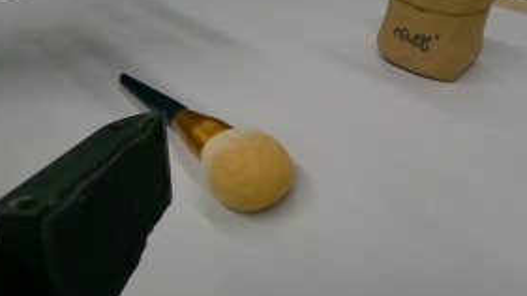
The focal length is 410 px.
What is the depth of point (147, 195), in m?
0.076
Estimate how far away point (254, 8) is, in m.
0.447
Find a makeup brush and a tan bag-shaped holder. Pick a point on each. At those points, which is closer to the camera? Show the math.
Makeup brush: at (244, 158), depth ≈ 21.1 cm
Tan bag-shaped holder: at (430, 40), depth ≈ 30.5 cm
Depths: 21.1 < 30.5
Answer: makeup brush
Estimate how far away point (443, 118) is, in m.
0.284
